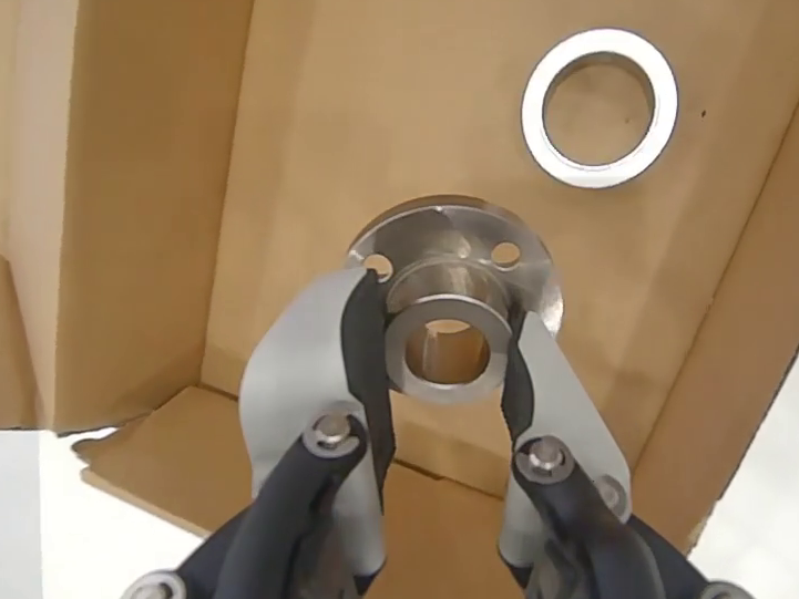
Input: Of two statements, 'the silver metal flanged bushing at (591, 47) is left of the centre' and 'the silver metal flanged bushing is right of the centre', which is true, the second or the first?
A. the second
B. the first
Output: A. the second
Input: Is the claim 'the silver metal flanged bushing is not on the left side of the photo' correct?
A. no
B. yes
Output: B. yes
